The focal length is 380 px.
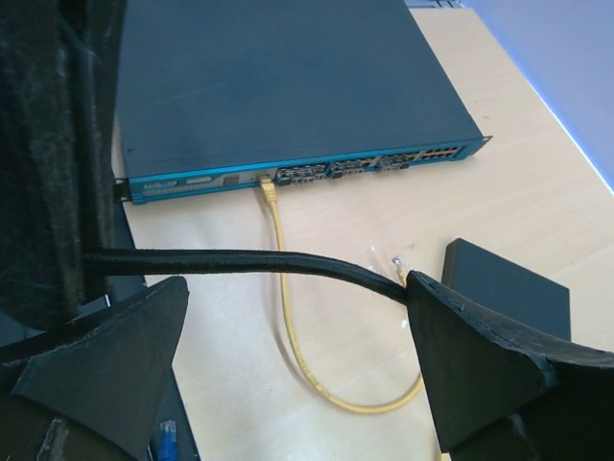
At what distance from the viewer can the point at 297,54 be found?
468 mm

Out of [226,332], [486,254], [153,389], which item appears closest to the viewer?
[153,389]

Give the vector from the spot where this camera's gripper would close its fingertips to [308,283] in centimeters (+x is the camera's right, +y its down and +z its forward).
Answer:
(0.5, 3.3, 24.2)

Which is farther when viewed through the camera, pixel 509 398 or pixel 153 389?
pixel 153 389

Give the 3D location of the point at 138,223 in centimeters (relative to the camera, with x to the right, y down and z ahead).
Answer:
(-16.6, -1.0, 36.8)

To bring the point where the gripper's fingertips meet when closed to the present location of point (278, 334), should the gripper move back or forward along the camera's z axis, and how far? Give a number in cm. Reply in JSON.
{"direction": "forward", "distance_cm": 21.2}

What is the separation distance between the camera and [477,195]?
0.52 meters

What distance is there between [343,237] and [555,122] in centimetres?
48.6

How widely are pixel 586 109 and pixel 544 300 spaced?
381 millimetres

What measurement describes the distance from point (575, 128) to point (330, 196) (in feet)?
1.61

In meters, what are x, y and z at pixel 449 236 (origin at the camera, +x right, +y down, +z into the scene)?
(0.174, 0.004, 0.470)

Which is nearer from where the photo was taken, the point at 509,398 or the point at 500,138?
the point at 509,398

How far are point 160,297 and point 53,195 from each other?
60 millimetres

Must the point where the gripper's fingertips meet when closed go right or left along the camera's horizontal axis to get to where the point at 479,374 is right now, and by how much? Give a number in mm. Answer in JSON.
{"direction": "right", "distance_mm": 44}

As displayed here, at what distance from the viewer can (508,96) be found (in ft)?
2.10

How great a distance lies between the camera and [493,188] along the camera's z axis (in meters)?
0.53

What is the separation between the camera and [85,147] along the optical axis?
7.4 centimetres

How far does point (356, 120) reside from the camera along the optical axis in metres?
0.45

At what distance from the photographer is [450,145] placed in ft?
1.59

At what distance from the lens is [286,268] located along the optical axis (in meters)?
0.12

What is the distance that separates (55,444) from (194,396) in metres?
0.27

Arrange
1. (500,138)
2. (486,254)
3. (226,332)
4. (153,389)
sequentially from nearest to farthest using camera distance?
(153,389)
(226,332)
(486,254)
(500,138)

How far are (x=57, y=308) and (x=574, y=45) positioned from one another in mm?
786

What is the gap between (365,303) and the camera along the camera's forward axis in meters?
0.40

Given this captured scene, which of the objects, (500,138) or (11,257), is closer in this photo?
(11,257)

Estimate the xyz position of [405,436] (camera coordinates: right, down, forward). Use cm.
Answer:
(9.1, 19.1, 35.4)

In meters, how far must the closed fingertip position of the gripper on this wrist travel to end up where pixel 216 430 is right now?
0.23
